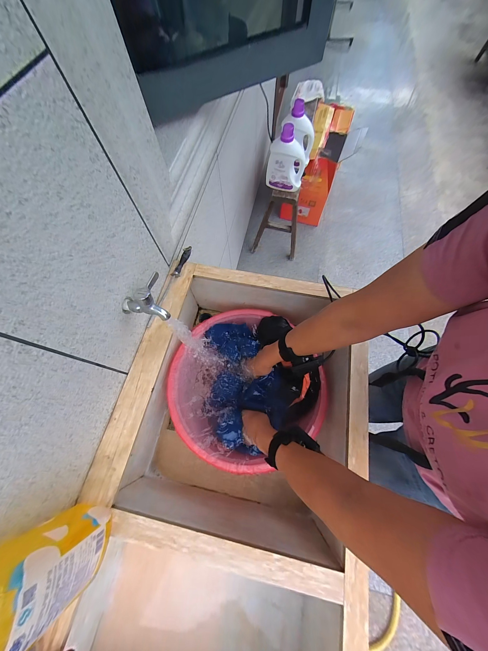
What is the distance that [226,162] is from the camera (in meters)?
1.355

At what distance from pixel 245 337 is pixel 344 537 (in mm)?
420

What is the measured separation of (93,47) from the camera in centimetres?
27.4

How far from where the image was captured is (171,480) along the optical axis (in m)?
0.580

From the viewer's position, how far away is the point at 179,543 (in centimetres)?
38.3

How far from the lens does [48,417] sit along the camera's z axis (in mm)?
322

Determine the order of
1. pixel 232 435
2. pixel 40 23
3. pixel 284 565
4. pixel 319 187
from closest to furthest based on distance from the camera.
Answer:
pixel 40 23 < pixel 284 565 < pixel 232 435 < pixel 319 187

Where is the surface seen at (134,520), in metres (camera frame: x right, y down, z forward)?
(-0.199, 0.352, 0.393)

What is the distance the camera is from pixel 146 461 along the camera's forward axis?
59.1cm

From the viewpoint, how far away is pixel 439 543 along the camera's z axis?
18.0 centimetres

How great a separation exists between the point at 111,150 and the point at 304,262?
4.666 feet

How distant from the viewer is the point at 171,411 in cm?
53.9

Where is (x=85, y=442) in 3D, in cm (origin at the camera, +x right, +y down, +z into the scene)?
(-29.6, 21.9, 40.7)

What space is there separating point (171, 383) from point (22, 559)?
0.340 m

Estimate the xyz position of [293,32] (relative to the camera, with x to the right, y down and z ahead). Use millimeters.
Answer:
(130, -775, 575)

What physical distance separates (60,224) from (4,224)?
2.57 inches

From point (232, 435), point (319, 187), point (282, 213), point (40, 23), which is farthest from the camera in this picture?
point (282, 213)

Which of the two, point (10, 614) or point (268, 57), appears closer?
point (10, 614)

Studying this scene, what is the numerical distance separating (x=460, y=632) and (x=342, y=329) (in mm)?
301

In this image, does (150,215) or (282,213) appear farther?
(282,213)

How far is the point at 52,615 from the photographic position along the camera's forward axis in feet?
0.892

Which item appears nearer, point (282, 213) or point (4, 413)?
point (4, 413)

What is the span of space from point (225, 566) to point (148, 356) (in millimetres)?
410
